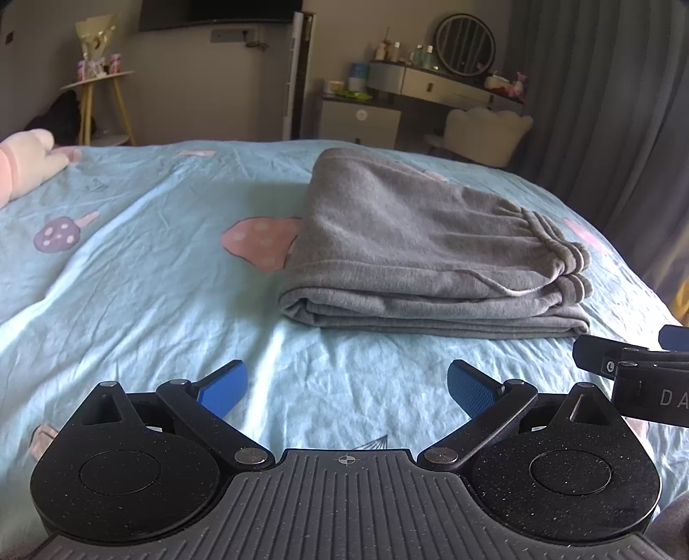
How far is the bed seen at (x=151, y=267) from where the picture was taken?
28.1 centimetres
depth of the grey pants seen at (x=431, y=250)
31.0 centimetres
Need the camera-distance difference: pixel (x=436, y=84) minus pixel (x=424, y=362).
111.0 centimetres
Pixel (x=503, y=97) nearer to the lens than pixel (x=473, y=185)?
no
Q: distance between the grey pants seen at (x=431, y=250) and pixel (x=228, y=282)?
19.6 centimetres
